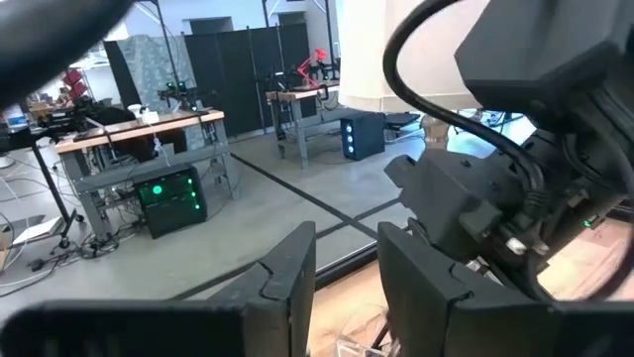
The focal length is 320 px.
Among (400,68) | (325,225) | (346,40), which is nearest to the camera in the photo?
(400,68)

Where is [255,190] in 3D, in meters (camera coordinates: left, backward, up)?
(0.683, -3.431, -0.095)

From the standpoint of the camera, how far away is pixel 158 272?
2.213 m

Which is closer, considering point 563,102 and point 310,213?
point 563,102

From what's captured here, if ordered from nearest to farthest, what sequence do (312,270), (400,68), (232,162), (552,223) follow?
1. (312,270)
2. (552,223)
3. (400,68)
4. (232,162)

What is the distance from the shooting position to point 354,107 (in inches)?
14.69

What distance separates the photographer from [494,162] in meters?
0.190

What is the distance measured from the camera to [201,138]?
11.175 feet

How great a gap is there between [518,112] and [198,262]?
2401mm

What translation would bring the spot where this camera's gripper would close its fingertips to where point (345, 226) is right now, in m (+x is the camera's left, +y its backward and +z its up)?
(-0.191, -2.374, -0.325)

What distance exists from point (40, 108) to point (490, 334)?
3.772m

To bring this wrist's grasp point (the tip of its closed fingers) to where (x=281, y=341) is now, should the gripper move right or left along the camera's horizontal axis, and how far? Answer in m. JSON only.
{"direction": "left", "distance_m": 0.017}

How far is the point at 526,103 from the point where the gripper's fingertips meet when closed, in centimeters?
10.3

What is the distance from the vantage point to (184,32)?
4447 millimetres

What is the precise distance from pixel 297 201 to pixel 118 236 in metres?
1.596

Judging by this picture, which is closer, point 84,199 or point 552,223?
point 552,223

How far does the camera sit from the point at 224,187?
3595 mm

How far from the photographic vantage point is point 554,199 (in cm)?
16.6

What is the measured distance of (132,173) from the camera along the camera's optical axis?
2.649 meters

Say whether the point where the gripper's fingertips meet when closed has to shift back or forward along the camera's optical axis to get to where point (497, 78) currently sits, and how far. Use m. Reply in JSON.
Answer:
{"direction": "forward", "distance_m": 0.028}

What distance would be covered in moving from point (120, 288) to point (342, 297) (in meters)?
2.163

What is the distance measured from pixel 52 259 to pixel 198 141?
1600 mm

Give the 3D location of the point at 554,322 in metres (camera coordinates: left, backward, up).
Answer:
(-0.028, -0.037, -0.017)

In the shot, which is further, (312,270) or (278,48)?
(278,48)

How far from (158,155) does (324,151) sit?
219.7cm

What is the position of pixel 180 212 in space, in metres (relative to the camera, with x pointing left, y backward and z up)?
(1.220, -2.824, -0.271)

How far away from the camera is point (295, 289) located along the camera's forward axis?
2.60 inches
